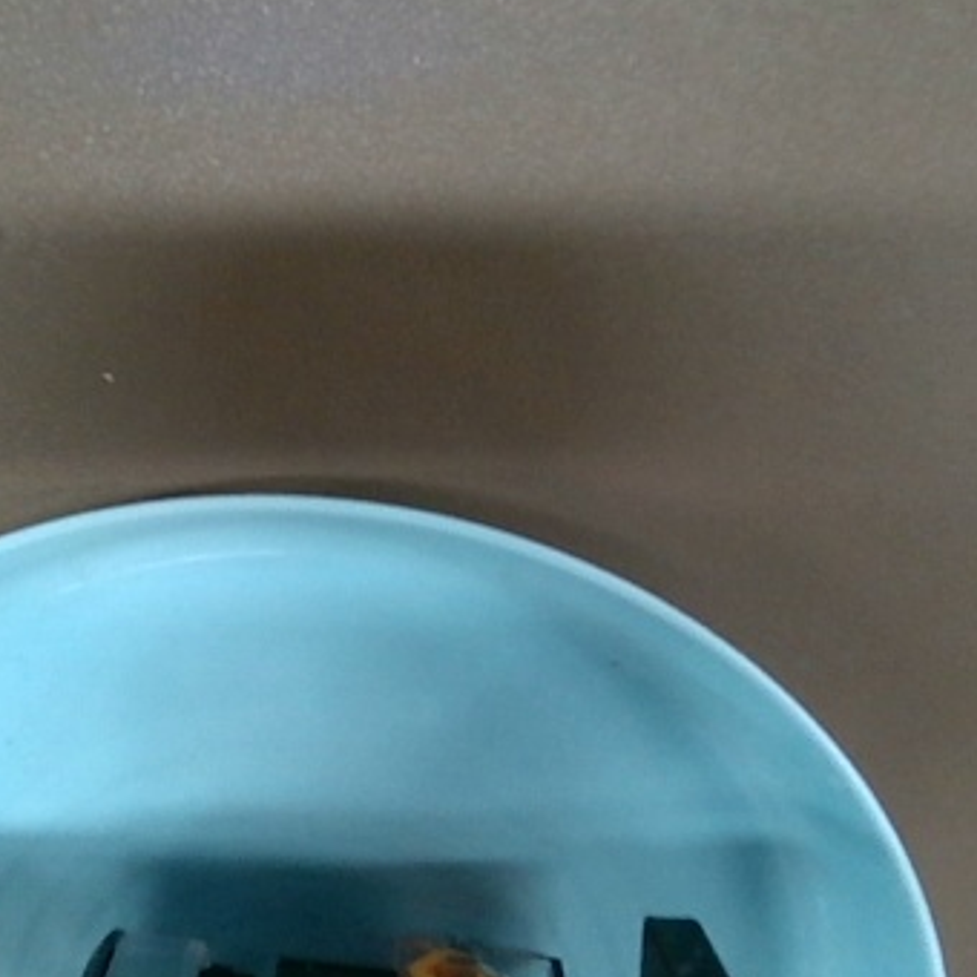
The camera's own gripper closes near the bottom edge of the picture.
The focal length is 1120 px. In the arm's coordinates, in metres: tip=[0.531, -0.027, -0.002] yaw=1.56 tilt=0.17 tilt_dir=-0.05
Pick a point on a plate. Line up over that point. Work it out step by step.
Plate: pixel (248, 722)
Going straight down, the gripper lands at: (324, 944)
Gap right in the picture: about -0.009 m
Gap up in the picture: about 0.036 m
Picture right, in the arm's axes = (cos(yaw), sin(yaw)) = (cos(1.56), sin(1.56)) = (0.011, 1.000)
Picture up, in the arm's axes = (-sin(yaw), cos(yaw)) = (-1.000, 0.011)
Move = gap right * picture right + gap up * picture up = -0.009 * (0.011, 1.000) + 0.036 * (-1.000, 0.011) = (-0.036, -0.009) m
Target = tip + move = (0.531, -0.027) + (-0.036, -0.009) = (0.495, -0.036) m
Distance to move = sqrt((-0.036)^2 + (-0.009)^2) = 0.037 m
Lined up to begin with (within 0.02 m)? 0.037 >= 0.02, so no
